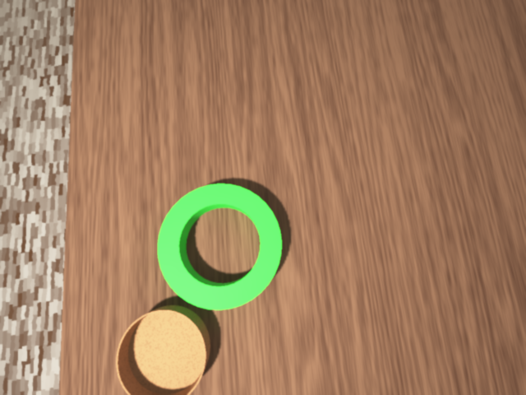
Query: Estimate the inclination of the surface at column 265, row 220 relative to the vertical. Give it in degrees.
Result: About 90°
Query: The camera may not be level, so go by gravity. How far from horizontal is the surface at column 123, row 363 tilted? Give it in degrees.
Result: About 89°
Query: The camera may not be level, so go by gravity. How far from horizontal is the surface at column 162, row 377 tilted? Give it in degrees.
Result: About 0°
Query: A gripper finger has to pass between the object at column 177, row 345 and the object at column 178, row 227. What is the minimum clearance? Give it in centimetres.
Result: About 1.1 cm
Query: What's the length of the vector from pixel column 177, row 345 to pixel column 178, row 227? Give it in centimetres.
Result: About 11.0 cm
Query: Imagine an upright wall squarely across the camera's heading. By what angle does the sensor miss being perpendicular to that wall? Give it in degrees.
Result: About 11°
